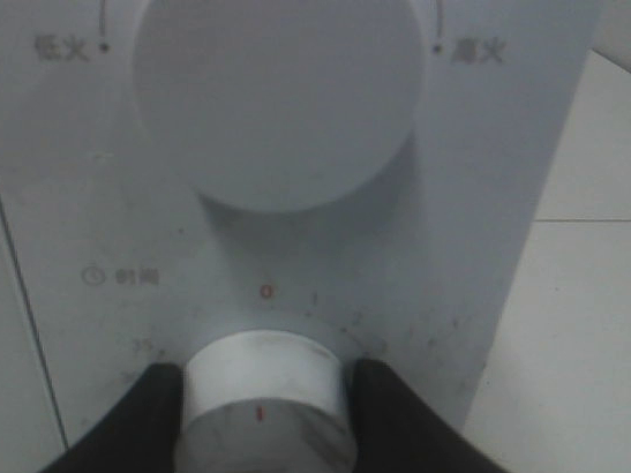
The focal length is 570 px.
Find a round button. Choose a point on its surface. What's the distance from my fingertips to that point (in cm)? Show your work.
Where the fingertips would meet: at (262, 403), depth ≈ 12.0 cm
Round button: at (278, 103), depth ≈ 7.6 cm
Ahead = object depth - fingertip depth = 7.6 - 12.0 = -4.4 cm
Right of the fingertips ≈ 0.2 cm
Down from the fingertips ≈ -5.1 cm
Distance = √(ahead² + right² + down²) = √((-4.4)² + 0.2² + (-5.1)²) = 6.7 cm
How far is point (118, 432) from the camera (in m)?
0.087
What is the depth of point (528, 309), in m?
0.325
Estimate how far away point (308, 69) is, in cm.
7.3
